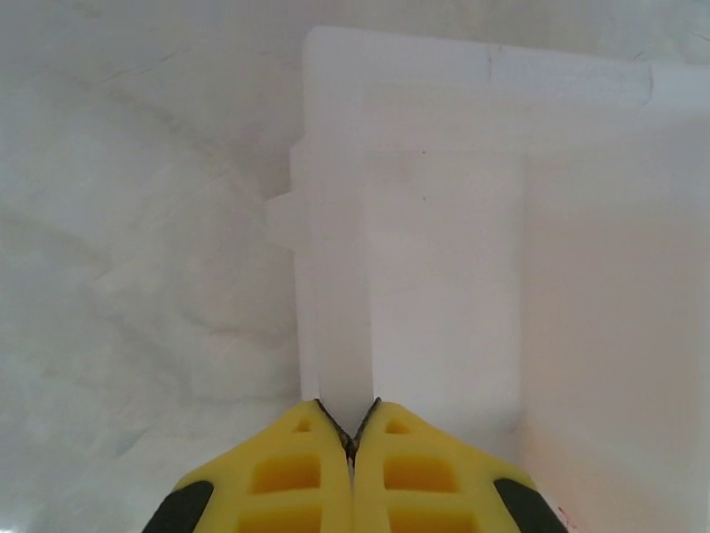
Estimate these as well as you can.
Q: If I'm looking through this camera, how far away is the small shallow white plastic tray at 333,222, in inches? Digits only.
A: 3
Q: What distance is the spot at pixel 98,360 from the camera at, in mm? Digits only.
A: 142
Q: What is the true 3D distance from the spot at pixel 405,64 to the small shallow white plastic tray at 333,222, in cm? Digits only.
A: 3
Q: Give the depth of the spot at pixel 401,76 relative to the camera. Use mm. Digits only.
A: 84
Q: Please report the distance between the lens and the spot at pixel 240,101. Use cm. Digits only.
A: 15
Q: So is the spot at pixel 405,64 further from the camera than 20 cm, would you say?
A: no
